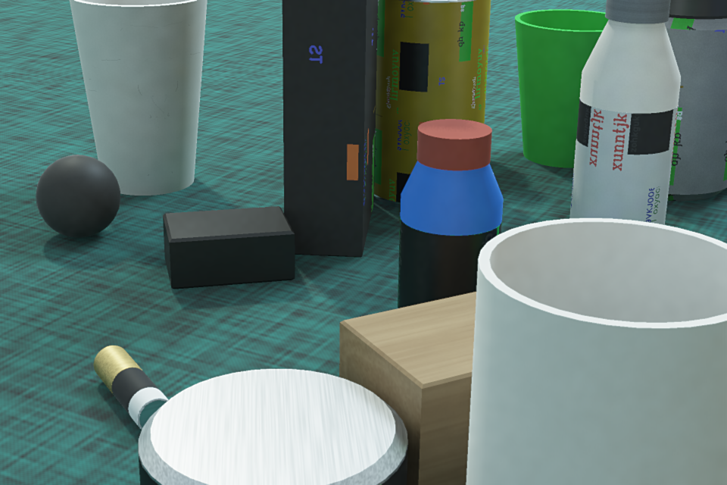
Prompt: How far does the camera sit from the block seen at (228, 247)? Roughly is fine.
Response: 22 inches

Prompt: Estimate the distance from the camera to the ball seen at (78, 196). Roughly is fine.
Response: 24 inches

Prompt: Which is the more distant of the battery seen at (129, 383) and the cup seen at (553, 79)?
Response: the cup

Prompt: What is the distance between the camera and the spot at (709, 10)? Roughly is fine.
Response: 26 inches

